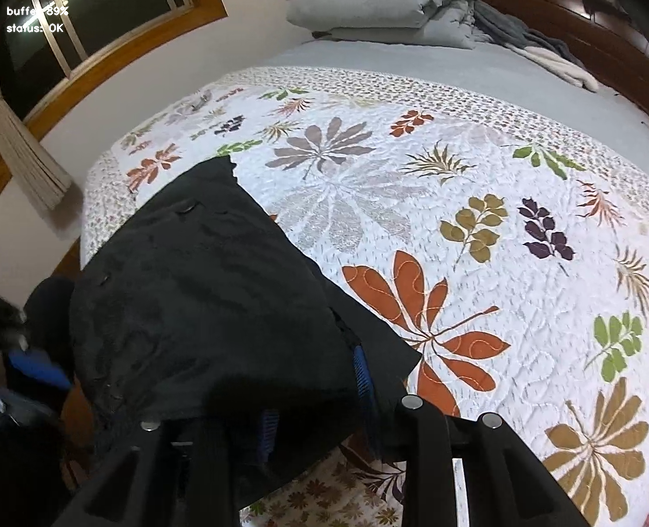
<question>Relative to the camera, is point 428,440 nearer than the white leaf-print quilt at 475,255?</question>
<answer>Yep.</answer>
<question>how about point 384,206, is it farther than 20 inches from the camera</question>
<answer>Nope.</answer>
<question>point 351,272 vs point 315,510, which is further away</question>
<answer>Point 351,272 sits farther back.</answer>
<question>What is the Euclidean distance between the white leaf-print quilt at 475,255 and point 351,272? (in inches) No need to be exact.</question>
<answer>The distance is about 4 inches.</answer>
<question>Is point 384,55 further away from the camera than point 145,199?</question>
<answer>Yep.</answer>
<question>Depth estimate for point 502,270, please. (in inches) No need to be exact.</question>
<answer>Close to 7 inches.</answer>
